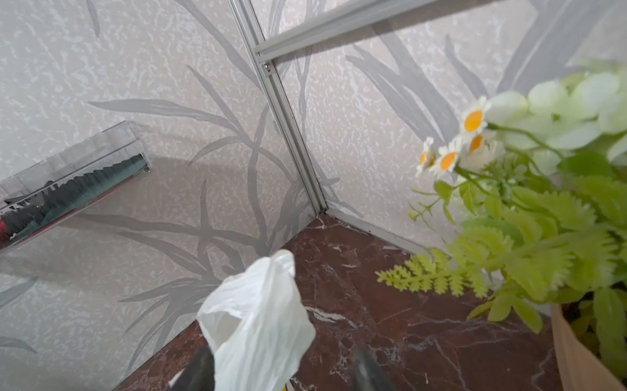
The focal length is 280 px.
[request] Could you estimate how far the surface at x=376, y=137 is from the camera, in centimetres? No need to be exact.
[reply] 50
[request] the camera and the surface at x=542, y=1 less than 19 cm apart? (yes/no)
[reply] no
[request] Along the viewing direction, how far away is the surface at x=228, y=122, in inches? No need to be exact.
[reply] 24
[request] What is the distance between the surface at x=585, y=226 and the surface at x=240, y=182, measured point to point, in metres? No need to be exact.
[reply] 0.59
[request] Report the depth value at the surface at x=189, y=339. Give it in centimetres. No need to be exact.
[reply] 54
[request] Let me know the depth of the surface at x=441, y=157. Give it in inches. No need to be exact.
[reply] 6
